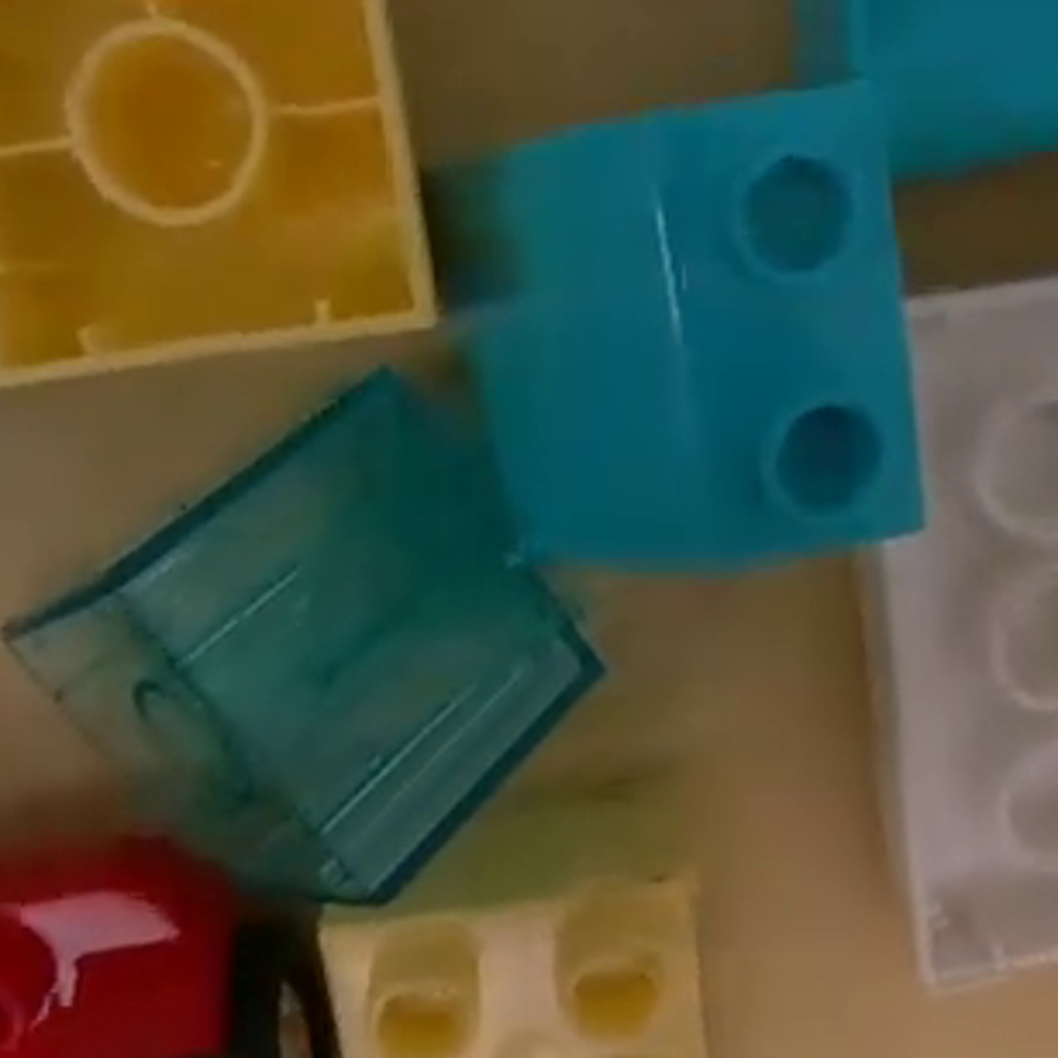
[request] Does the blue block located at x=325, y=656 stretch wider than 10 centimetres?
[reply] Nope
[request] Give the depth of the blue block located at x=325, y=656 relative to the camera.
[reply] 10.4 centimetres
